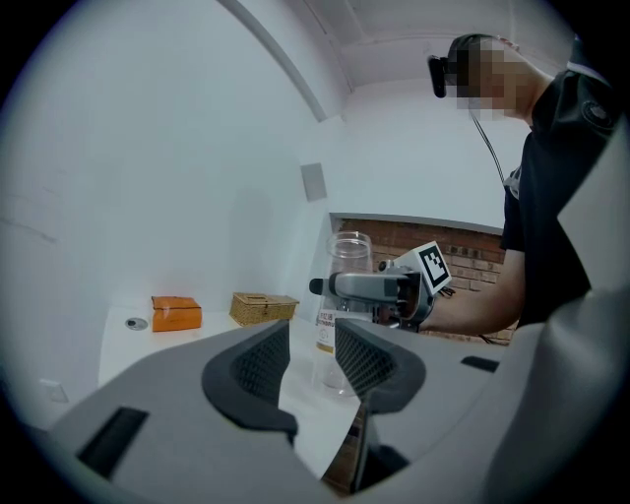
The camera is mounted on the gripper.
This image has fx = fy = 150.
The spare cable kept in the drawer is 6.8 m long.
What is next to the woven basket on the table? An orange box
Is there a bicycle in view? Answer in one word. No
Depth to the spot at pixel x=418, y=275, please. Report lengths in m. 0.162
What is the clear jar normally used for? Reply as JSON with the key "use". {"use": "storing food or other items"}
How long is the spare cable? The spare cable is 6.8 m long.
